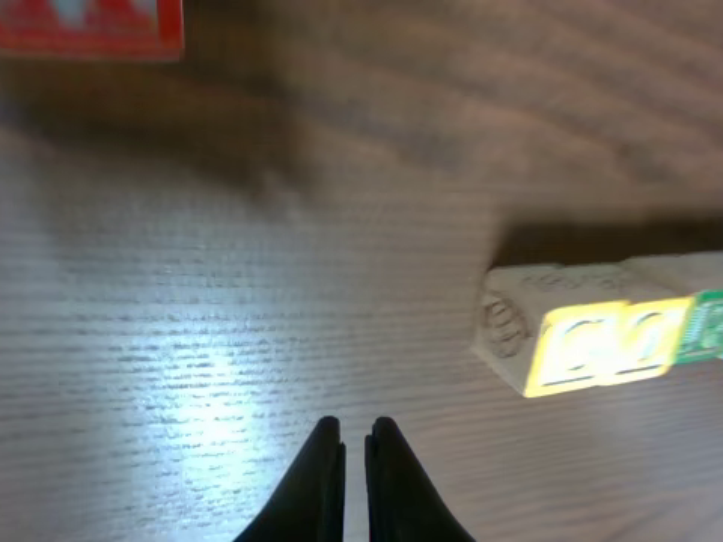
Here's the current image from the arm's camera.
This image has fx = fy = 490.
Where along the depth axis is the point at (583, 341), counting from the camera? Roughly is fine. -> 15 cm
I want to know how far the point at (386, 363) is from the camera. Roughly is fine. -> 16 cm
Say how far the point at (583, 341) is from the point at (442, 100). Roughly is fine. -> 8 cm
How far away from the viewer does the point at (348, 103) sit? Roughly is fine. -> 12 cm
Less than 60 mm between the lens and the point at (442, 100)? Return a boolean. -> false
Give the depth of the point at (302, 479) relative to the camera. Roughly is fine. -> 7 cm
